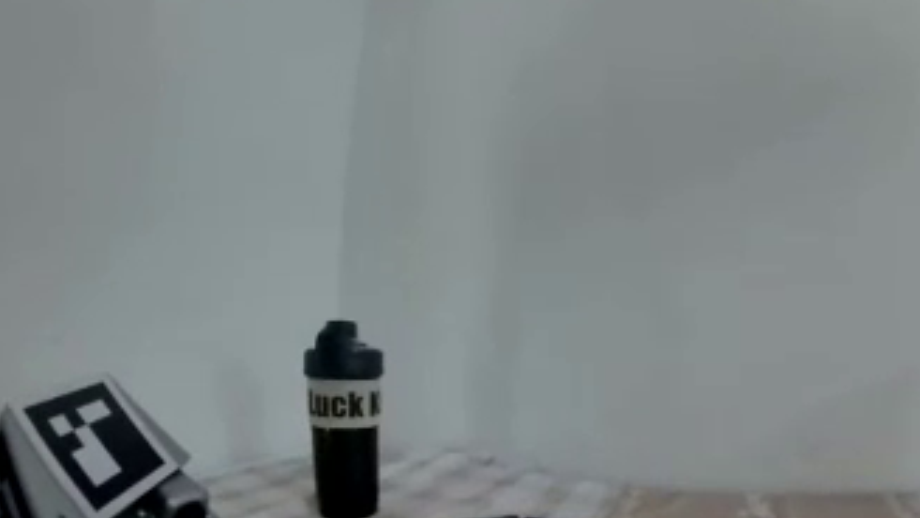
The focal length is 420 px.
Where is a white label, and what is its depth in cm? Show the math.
Position in the image: (336, 406)
Opposite edges: (310, 405), (381, 405)
Span in pixels = 381 - 310 = 71 px
Physical span ≈ 7.4 cm
Depth = focal length × physical span / span in pixels = 420 × 7.4 / 71 = 43.8 cm
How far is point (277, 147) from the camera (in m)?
0.669
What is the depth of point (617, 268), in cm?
57.6
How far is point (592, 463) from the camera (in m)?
0.571
